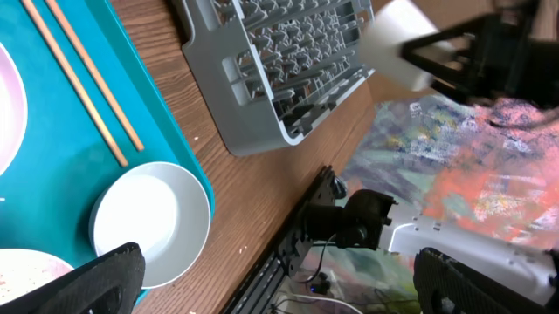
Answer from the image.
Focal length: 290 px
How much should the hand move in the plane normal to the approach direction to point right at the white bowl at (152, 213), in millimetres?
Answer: left by 141 / down by 121
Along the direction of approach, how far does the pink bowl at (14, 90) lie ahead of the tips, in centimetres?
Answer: 14.8
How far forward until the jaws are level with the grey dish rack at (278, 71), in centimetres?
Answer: 42.5
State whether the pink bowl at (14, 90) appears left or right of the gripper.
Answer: left
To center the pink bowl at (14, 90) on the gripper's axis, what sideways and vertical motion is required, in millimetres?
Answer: left by 206 / up by 23
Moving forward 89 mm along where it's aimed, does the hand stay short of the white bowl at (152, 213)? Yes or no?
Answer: yes
